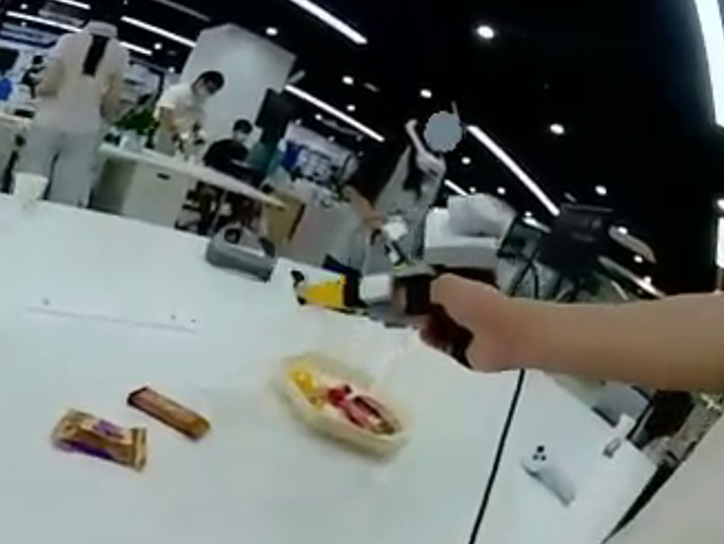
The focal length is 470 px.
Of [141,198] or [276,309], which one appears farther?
[141,198]

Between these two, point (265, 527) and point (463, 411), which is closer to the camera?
point (265, 527)

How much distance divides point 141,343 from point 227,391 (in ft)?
0.435

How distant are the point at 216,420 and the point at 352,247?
1.468 m

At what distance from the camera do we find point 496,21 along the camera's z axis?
3551 millimetres

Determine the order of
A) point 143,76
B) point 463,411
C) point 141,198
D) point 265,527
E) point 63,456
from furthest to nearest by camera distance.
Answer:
1. point 143,76
2. point 141,198
3. point 463,411
4. point 265,527
5. point 63,456

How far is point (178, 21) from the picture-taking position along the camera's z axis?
5176 mm

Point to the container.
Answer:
(340, 405)

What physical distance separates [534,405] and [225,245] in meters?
0.949

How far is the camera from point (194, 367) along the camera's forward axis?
55.7cm

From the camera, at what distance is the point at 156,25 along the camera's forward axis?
5.217 meters

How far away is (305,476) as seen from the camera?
0.453 m

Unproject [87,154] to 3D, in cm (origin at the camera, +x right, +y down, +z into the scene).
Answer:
(-134.8, -66.9, 208.0)

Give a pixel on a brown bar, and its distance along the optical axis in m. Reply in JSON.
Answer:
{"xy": [167, 411], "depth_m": 0.423}

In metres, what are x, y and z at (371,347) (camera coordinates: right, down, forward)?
(0.022, 0.161, 1.009)

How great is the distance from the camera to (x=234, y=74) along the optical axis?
5.349 metres

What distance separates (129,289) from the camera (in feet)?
2.281

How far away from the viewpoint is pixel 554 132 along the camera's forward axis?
4.759 meters

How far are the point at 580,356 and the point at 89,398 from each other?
457 mm
